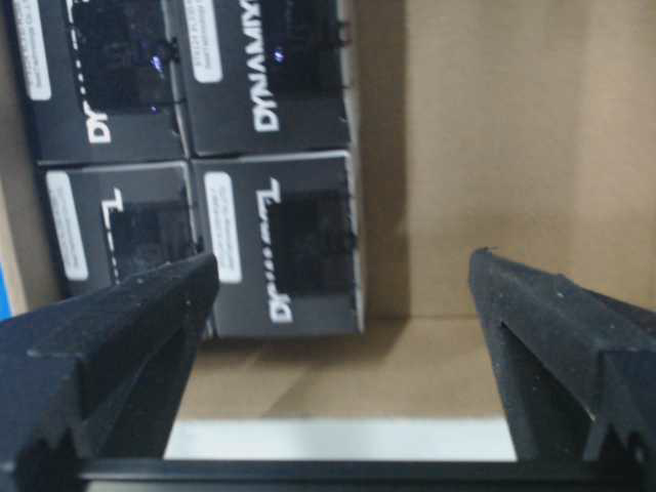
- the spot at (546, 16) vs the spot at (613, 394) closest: the spot at (613, 394)
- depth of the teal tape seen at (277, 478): teal tape not found
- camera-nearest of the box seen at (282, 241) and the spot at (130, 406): the spot at (130, 406)
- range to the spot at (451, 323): 27 cm
